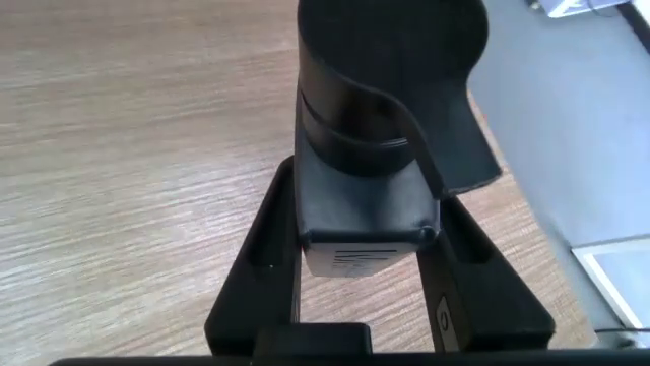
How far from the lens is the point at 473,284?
0.08m

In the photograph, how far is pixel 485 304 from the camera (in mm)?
72

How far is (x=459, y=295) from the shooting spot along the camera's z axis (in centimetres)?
7.5

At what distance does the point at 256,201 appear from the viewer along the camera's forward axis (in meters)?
0.22
